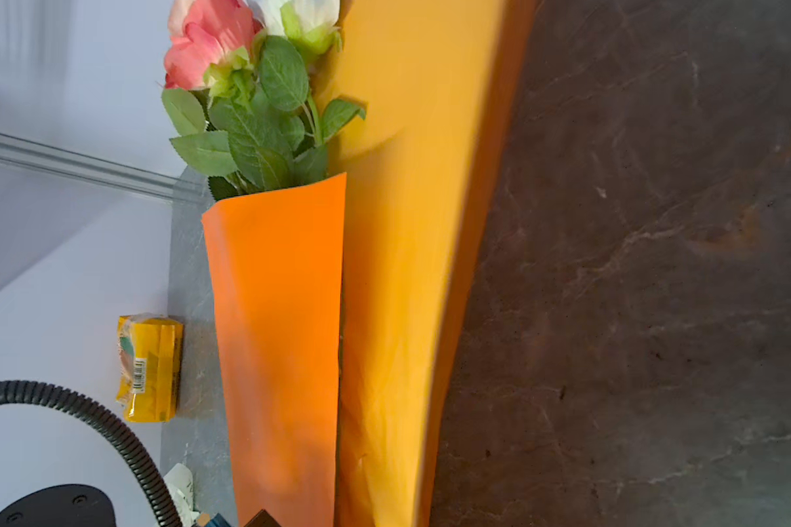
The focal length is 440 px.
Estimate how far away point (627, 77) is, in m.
0.17
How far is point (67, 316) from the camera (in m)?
0.71
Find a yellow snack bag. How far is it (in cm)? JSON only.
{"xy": [150, 367], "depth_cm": 61.9}
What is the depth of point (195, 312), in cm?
61.7
